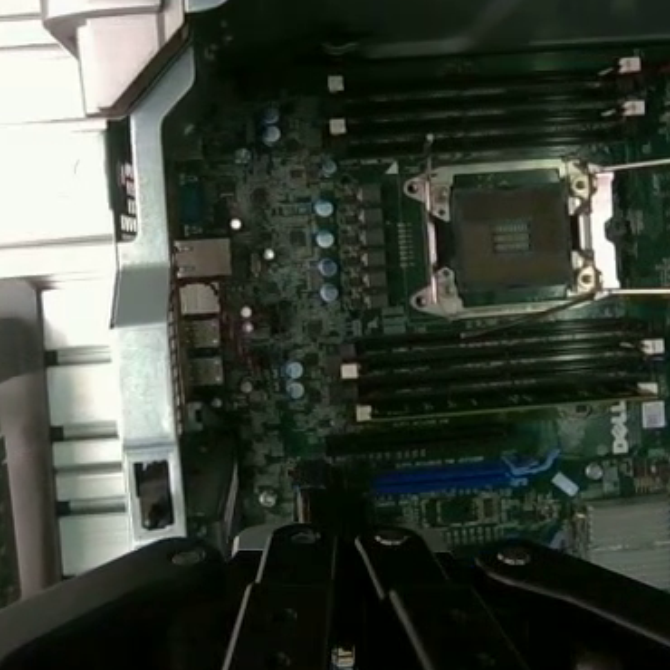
Q1. How wide does the processor chip at <511, 232> measure, in centimetres? A rough figure will do. Just the number.
A1. 6

